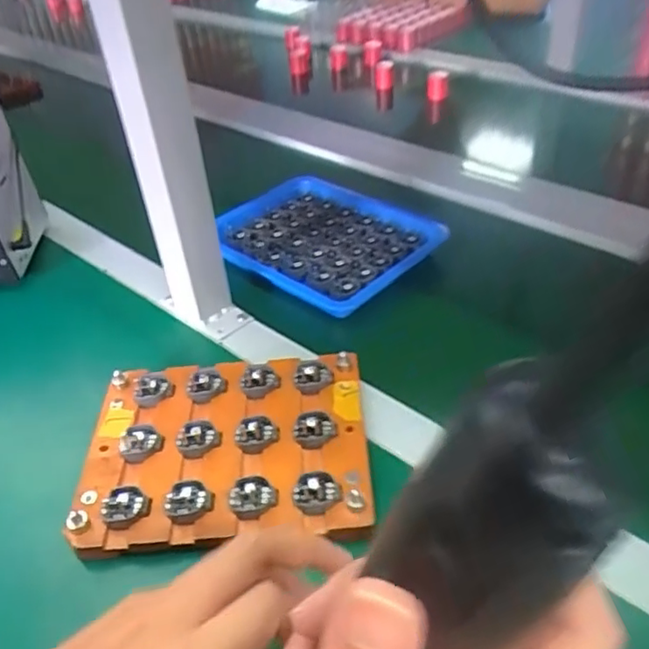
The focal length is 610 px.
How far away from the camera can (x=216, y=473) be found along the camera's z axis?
0.405 metres

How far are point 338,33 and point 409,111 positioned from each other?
9.77 inches

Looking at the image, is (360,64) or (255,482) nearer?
(255,482)

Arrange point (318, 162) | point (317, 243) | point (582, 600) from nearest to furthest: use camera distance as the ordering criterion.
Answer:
point (582, 600)
point (317, 243)
point (318, 162)

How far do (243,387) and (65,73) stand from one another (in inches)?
46.33

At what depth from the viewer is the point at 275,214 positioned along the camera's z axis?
677 millimetres

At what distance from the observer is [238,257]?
604 millimetres

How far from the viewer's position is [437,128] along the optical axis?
3.972 feet

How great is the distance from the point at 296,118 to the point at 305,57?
0.184 metres

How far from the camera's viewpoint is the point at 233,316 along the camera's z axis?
0.543m

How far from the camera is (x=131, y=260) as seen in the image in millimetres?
655

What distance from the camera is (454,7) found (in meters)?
1.269

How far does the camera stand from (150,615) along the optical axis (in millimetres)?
253

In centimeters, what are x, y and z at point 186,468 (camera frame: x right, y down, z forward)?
(-9.2, 9.6, 40.9)

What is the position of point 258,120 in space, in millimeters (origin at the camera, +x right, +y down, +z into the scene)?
(-113, -349, 1045)

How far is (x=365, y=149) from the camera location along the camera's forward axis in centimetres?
97.0

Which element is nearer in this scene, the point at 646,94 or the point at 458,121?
the point at 646,94

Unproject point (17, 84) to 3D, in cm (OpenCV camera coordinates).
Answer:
(-64.3, -50.2, 128.0)

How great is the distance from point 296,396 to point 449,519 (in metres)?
0.334

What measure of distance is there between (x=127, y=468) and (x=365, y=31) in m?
0.987

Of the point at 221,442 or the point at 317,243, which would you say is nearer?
the point at 221,442

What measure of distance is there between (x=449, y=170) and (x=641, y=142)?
0.338 meters

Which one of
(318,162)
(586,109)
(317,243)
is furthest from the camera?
(586,109)
